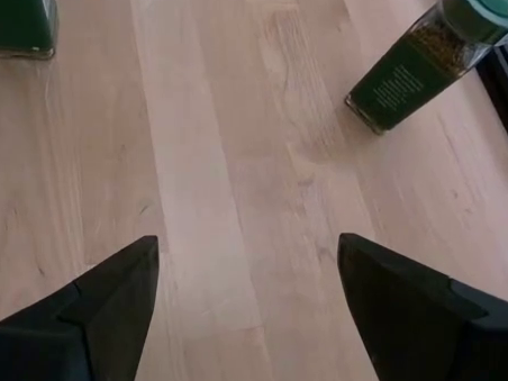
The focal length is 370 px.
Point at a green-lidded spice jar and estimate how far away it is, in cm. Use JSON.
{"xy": [478, 16], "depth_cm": 18.2}
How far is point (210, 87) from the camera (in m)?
0.261
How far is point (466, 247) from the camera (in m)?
0.259
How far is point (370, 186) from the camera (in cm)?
26.0
